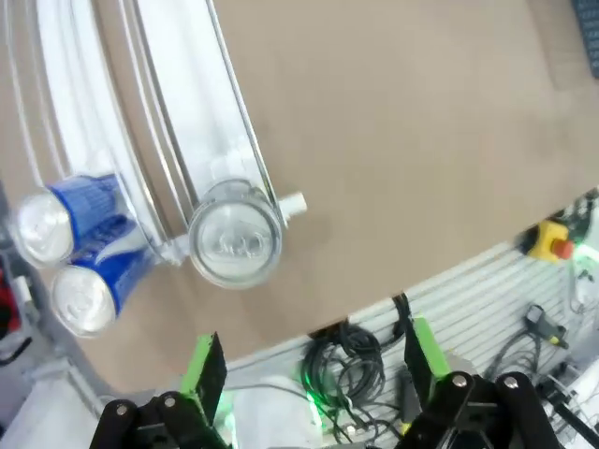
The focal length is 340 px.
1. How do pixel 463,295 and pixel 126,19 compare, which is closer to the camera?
pixel 126,19
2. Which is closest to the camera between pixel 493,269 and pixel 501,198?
pixel 501,198
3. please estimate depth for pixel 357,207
35.8 cm
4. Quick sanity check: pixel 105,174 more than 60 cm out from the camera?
no
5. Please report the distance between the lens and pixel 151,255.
30.3 cm
